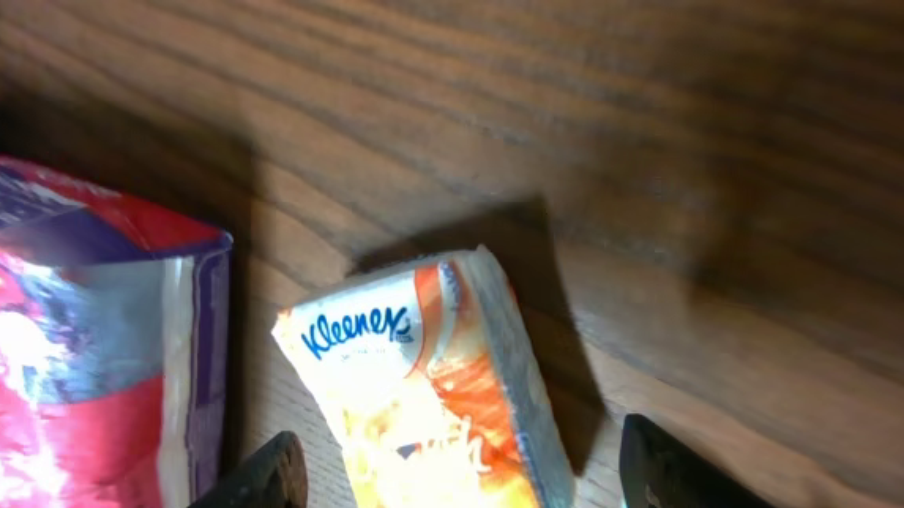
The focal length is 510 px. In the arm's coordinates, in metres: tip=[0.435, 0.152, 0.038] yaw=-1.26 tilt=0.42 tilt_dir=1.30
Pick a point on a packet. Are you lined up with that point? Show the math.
Packet: pixel (90, 273)
Where the gripper would land: (476, 427)
Offset right in the picture: about -0.090 m
Offset up in the picture: about 0.030 m
Picture right, in the arm's axes = (cos(yaw), sin(yaw)) = (cos(-1.26), sin(-1.26)) = (0.306, -0.952)
Picture up, in the arm's axes = (-sin(yaw), cos(yaw)) = (0.952, 0.306)
Move = offset right * picture right + offset up * picture up = -0.090 * (0.306, -0.952) + 0.030 * (0.952, 0.306) = (0.001, 0.095) m
New position = tip + move = (0.435, 0.152) + (0.001, 0.095) = (0.436, 0.247) m
Length of the move = sqrt(0.001^2 + 0.095^2) = 0.095 m
Lined up (within 0.02 m)? 0.095 >= 0.02, so no
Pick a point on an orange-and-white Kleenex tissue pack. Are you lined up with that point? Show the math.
Orange-and-white Kleenex tissue pack: pixel (406, 346)
Where the gripper would land: (476, 427)
Offset right in the picture: about -0.014 m
Offset up in the picture: about 0.017 m
Picture right, in the arm's axes = (cos(yaw), sin(yaw)) = (cos(-1.26), sin(-1.26)) = (0.306, -0.952)
Picture up, in the arm's axes = (-sin(yaw), cos(yaw)) = (0.952, 0.306)
Move = offset right * picture right + offset up * picture up = -0.014 * (0.306, -0.952) + 0.017 * (0.952, 0.306) = (0.012, 0.019) m
New position = tip + move = (0.435, 0.152) + (0.012, 0.019) = (0.447, 0.171) m
Length of the move = sqrt(0.012^2 + 0.019^2) = 0.022 m
Lined up (within 0.02 m)? 0.022 >= 0.02, so no
